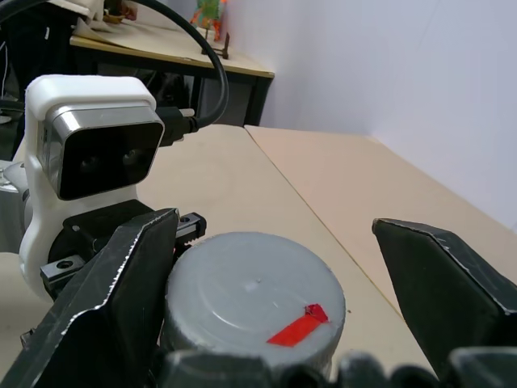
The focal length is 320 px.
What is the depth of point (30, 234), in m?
0.142
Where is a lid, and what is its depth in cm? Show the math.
Position in the image: (254, 302)
Endpoints: (167, 283), (345, 312)
Apparent size = sqrt((345 - 167)^2 + (312 - 283)^2) = 180 px
Real size ≈ 4.3 cm
Distance from the camera = focal length * real size / apparent size = 320 * 4.3 / 180 = 7.6 cm
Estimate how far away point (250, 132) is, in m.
0.694
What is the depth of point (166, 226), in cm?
8.4
